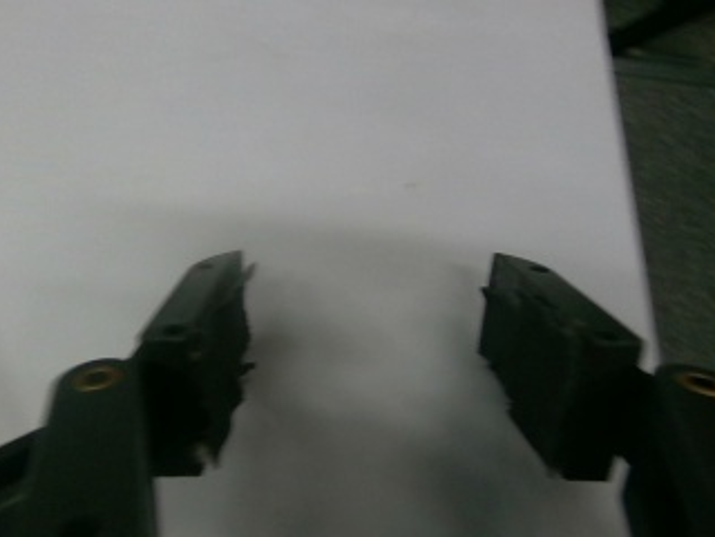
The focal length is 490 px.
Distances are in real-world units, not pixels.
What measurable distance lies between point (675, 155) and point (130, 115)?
1.058 m

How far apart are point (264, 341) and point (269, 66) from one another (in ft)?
0.316

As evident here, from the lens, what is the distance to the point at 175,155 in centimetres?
13.7

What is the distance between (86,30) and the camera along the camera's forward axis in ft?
0.535

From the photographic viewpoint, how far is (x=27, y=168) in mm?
131

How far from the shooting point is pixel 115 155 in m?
0.135

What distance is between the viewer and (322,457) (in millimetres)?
100

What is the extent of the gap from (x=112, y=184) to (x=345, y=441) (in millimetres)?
93

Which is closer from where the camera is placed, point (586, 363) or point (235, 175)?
point (586, 363)

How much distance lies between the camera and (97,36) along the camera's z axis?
162 millimetres

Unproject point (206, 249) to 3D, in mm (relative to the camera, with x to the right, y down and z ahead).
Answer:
(-39, -5, 122)

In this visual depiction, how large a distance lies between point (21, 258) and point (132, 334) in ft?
0.127

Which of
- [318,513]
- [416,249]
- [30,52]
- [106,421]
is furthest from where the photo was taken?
[30,52]

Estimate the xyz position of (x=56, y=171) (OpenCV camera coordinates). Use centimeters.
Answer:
(-8.6, -2.8, 13.1)

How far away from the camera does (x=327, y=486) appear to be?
0.319ft

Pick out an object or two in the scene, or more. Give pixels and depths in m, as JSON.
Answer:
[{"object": "grey floor", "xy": [704, 202], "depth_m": 0.906}]

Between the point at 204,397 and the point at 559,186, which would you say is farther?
the point at 559,186

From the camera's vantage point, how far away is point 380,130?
14.7 centimetres
